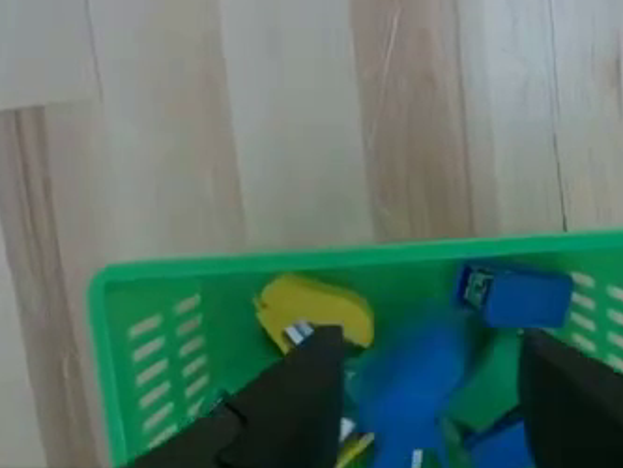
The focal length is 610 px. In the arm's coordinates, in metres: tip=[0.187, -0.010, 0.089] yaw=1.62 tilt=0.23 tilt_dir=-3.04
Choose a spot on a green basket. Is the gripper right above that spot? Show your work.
Green basket: pixel (184, 347)
Where the gripper would land: (408, 264)
Error right in the picture ≈ -0.072 m
Error up in the picture ≈ -0.025 m
Picture right, in the arm's axes = (cos(yaw), sin(yaw)) = (cos(1.62), sin(1.62)) = (-0.049, 0.999)
Picture up, in the arm's axes = (-sin(yaw), cos(yaw)) = (-0.999, -0.049)
Move = error right * picture right + error up * picture up = -0.072 * (-0.049, 0.999) + (-0.025) * (-0.999, -0.049) = (0.029, -0.071) m
New position = tip + move = (0.187, -0.010) + (0.029, -0.071) = (0.216, -0.081) m
Distance to move = sqrt(0.029^2 + (-0.071)^2) = 0.077 m
Lined up (within 0.02 m)? 0.077 >= 0.02, so no
